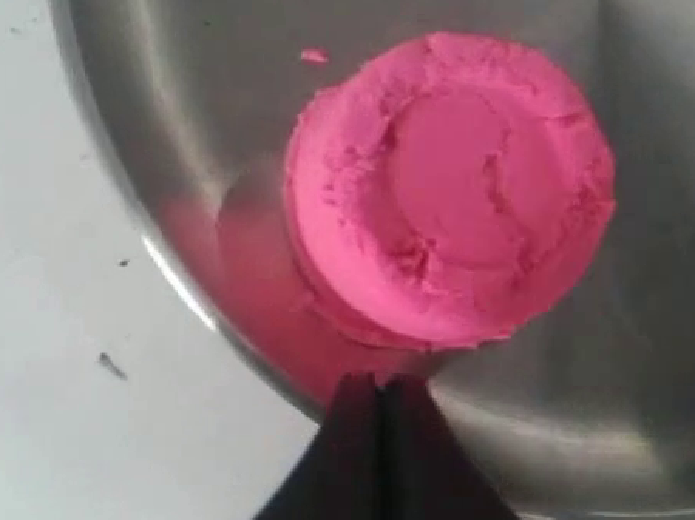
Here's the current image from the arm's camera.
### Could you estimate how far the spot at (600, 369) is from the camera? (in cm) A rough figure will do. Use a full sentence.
The depth of the spot at (600, 369) is 19 centimetres.

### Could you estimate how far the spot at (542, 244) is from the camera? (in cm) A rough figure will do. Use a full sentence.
The estimated depth of the spot at (542, 244) from the camera is 16 centimetres.

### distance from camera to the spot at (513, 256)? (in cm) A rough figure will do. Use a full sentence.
Measured from the camera, the spot at (513, 256) is 15 centimetres away.

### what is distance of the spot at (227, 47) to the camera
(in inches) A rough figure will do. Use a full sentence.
The distance between the lens and the spot at (227, 47) is 7 inches.

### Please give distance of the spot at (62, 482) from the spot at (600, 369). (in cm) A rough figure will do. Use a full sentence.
The straight-line distance between the spot at (62, 482) and the spot at (600, 369) is 12 centimetres.

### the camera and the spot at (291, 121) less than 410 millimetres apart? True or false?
True

